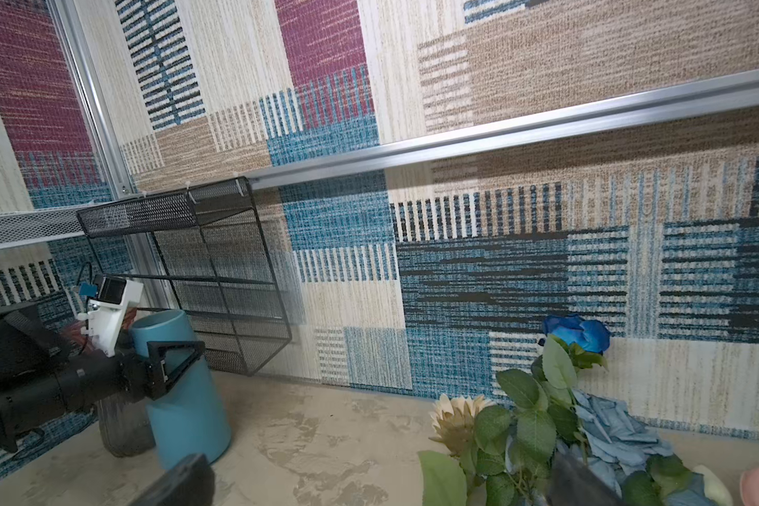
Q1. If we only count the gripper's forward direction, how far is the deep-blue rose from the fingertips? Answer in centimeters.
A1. 28.3

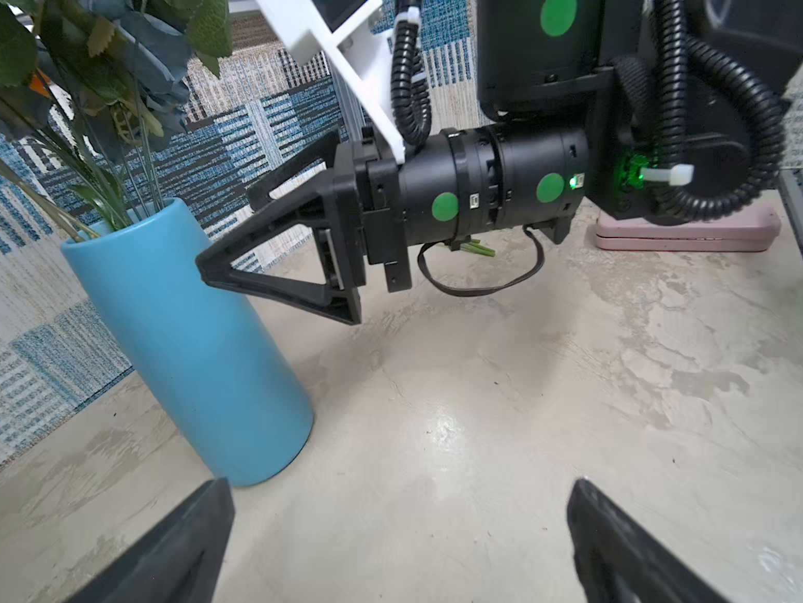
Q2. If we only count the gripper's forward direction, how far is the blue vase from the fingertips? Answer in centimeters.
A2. 14.1

